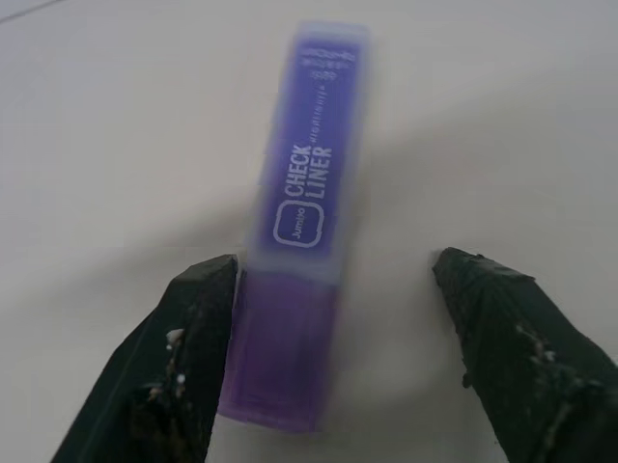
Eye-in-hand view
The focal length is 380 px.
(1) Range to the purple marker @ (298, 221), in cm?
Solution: 10.6
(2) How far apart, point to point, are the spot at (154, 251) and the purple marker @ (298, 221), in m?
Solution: 0.048
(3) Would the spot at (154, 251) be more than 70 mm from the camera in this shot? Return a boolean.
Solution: True
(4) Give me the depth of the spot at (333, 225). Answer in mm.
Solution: 105
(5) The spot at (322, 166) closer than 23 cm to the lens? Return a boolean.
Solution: True
